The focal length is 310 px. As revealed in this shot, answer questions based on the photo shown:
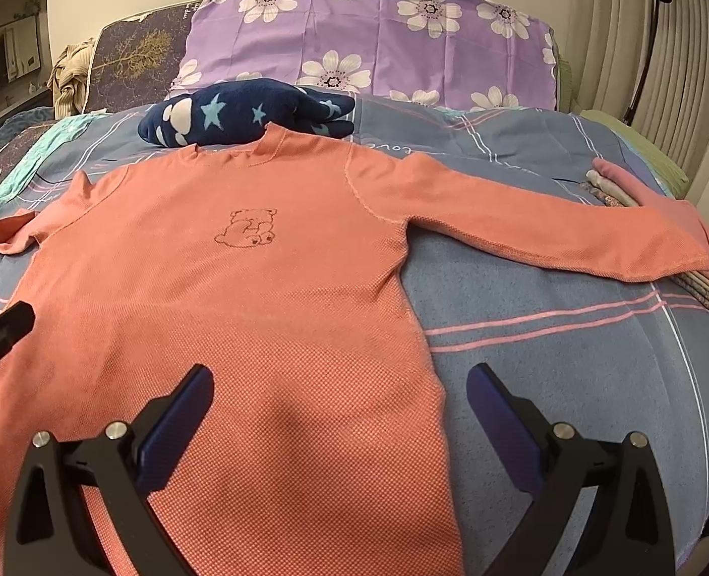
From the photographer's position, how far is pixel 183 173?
30.0cm

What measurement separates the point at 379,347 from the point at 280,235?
12.2 centimetres

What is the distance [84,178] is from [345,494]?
46.3 centimetres

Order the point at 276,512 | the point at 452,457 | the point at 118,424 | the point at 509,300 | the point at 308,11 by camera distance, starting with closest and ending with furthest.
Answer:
the point at 118,424
the point at 276,512
the point at 452,457
the point at 509,300
the point at 308,11

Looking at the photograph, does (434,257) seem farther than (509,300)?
Yes

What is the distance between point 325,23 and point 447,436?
3.829 ft

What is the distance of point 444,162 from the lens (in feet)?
1.165

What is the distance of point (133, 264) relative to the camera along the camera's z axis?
20.2cm

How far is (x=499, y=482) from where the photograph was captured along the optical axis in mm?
125

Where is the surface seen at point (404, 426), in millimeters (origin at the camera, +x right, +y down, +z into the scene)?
(24, 67, 137)

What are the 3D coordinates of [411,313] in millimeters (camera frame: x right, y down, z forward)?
(36, 16, 193)

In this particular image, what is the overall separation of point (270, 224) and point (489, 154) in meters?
0.537

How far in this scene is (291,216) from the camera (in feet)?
0.831

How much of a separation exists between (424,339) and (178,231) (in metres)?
0.215

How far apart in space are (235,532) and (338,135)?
47.5 centimetres

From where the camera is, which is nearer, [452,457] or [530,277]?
[452,457]

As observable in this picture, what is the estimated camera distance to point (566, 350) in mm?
178

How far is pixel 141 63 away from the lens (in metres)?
0.751

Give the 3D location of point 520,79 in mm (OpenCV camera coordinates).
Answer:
(632, -760, 835)

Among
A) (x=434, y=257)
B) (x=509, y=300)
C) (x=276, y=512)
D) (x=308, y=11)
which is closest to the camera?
(x=276, y=512)

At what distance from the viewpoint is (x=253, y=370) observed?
154 mm

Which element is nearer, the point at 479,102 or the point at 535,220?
the point at 535,220

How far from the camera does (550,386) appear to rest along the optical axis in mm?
162
